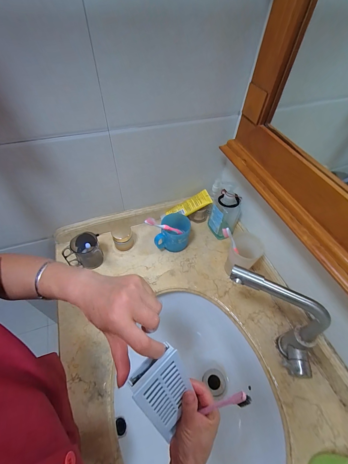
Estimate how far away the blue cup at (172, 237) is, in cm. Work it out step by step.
Opposite edges: (173, 213), (173, 252)
Real span across the line of sight ≈ 12.0 cm
Apparent span = 252 - 213 = 39 px
Focal length ≈ 220 px
Depth = focal length * real span / apparent span = 220 * 12.0 / 39 = 67.7 cm
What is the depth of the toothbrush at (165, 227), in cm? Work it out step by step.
Opposite edges: (145, 219), (181, 234)
Real span across the line of sight ≈ 10.9 cm
Apparent span = sqrt((181 - 145)^2 + (234 - 219)^2) = 39 px
Depth = focal length * real span / apparent span = 220 * 10.9 / 39 = 61.5 cm
